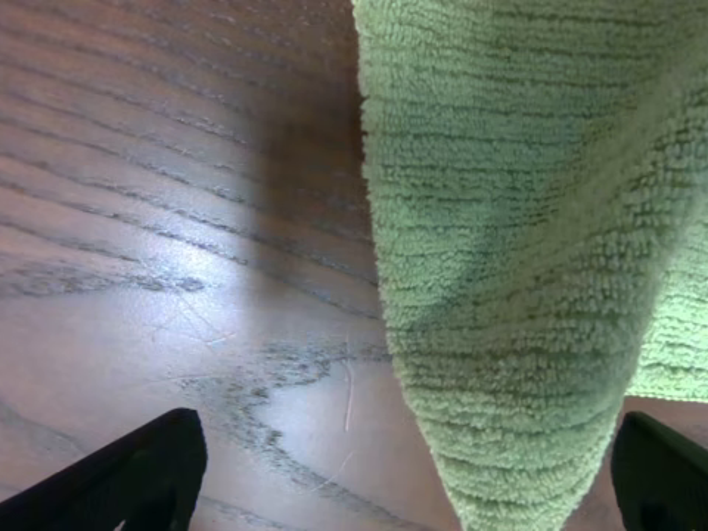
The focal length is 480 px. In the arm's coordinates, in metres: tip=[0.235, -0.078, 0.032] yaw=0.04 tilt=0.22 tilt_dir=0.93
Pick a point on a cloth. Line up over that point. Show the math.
Cloth: at (615, 171)
Going straight down, the gripper lands at: (380, 339)
Gap right in the picture: about 0.051 m
Gap up in the picture: about 0.050 m
Picture right, in the arm's axes = (cos(yaw), sin(yaw)) = (cos(0.04), sin(0.04)) = (0.999, 0.040)
Picture up, in the arm's axes = (-sin(yaw), cos(yaw)) = (-0.040, 0.999)
Move = gap right * picture right + gap up * picture up = 0.051 * (0.999, 0.040) + 0.050 * (-0.040, 0.999) = (0.049, 0.052) m
Goal = tip + move = (0.235, -0.078) + (0.049, 0.052) = (0.284, -0.026) m
Length of the move = sqrt(0.049^2 + 0.052^2) = 0.071 m
Lined up before moving (within 0.02 m)? 0.071 >= 0.02, so no
